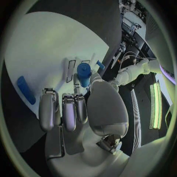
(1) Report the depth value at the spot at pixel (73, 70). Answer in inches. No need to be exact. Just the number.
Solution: 5
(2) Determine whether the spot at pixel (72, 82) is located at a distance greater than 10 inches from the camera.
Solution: No
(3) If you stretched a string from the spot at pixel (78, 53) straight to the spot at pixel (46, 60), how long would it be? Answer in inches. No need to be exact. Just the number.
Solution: 3
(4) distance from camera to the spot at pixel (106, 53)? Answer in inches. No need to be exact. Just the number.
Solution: 11
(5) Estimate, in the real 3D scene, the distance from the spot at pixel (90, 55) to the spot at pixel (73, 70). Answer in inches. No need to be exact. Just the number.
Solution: 3
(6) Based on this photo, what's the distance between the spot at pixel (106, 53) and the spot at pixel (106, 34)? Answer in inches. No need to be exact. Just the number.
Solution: 6
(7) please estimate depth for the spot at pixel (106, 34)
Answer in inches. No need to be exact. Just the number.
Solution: 6
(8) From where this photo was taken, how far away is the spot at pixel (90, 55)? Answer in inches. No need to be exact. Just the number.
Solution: 6
